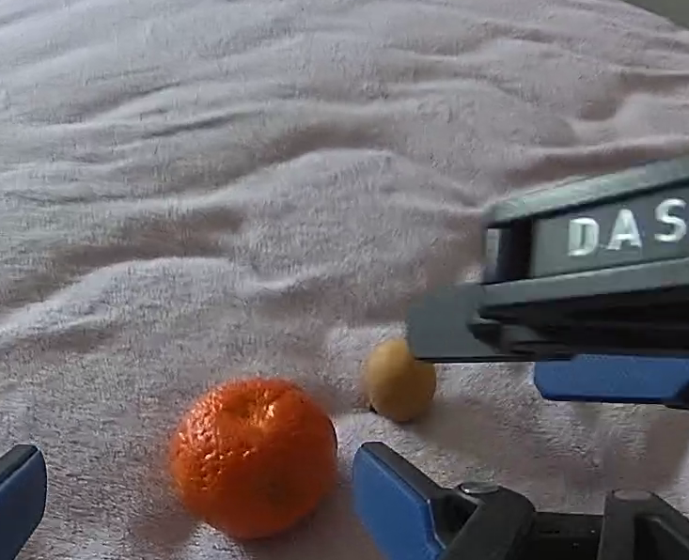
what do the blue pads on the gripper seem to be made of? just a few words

plastic or rubber, by the look

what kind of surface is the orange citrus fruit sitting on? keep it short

a soft, wrinkled pale pink blanket

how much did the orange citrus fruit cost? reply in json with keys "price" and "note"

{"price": null, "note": "can't tell the price from the photo"}

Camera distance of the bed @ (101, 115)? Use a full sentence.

Looking through the camera, the bed @ (101, 115) is about 0.39 meters away.

